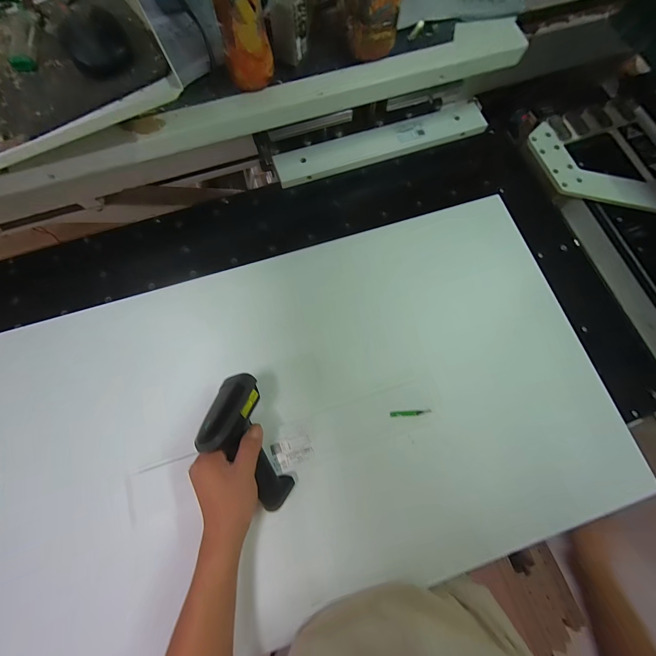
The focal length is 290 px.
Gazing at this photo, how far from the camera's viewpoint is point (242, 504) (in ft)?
1.078

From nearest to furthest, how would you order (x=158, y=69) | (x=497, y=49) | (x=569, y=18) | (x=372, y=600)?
1. (x=158, y=69)
2. (x=372, y=600)
3. (x=497, y=49)
4. (x=569, y=18)

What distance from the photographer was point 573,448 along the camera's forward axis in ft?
1.508

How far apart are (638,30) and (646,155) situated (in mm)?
215

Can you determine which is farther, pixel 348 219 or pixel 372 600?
pixel 348 219

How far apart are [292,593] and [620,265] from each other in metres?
0.772

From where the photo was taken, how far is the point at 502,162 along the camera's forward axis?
0.571m

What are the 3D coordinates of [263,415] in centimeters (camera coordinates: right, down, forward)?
(-9.3, 12.7, 42.2)

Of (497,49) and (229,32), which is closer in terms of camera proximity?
(229,32)

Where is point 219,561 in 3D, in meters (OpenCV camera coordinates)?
(-0.116, 0.249, 0.311)

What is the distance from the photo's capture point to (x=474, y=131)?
1.878ft

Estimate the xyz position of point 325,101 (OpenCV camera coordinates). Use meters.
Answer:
(-0.003, -0.338, 0.436)

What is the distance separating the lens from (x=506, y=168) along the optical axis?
56.6cm

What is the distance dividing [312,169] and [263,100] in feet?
0.448

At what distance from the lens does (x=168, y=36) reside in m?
0.417

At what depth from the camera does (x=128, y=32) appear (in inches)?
12.34

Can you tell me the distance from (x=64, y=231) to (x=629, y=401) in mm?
1685

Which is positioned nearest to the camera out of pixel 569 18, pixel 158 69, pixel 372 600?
pixel 158 69

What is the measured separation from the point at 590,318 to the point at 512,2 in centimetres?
54.6

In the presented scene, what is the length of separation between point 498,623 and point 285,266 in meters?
0.561

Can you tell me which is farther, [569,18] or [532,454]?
[569,18]

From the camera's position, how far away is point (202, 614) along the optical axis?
11.65 inches

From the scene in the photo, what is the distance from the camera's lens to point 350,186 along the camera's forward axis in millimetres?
548
